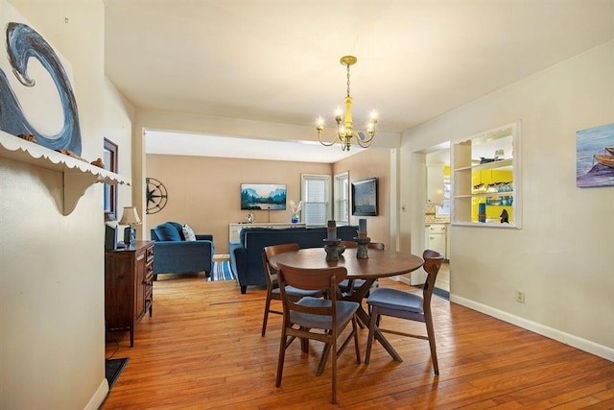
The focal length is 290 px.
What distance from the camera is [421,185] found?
4.68 metres

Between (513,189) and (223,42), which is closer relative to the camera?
(223,42)

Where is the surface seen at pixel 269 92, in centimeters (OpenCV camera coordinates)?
(-42, -125, 327)

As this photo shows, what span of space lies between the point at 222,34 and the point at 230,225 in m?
5.48

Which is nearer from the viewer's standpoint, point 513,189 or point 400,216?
point 513,189

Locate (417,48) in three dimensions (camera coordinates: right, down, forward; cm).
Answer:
(89, -126, 237)

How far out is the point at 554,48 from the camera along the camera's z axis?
240 cm

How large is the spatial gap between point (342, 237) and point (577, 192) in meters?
2.75

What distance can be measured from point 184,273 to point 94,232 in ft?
11.7

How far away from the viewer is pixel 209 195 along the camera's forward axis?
286 inches

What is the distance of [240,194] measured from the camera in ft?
24.5

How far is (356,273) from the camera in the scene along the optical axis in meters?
1.97

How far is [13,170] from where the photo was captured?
1090 mm

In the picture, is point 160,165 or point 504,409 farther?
point 160,165

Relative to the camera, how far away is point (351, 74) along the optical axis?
283cm

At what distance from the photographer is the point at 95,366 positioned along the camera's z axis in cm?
174

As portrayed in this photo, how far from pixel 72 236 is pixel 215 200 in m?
5.90

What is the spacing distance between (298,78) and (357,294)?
2116mm

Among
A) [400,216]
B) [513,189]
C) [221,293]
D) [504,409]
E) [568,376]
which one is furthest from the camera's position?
[400,216]

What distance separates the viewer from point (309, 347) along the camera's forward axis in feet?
8.27

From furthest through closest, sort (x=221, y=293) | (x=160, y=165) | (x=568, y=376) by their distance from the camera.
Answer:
(x=160, y=165)
(x=221, y=293)
(x=568, y=376)

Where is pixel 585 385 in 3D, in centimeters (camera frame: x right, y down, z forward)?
(188, 122, 198)

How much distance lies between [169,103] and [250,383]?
128 inches
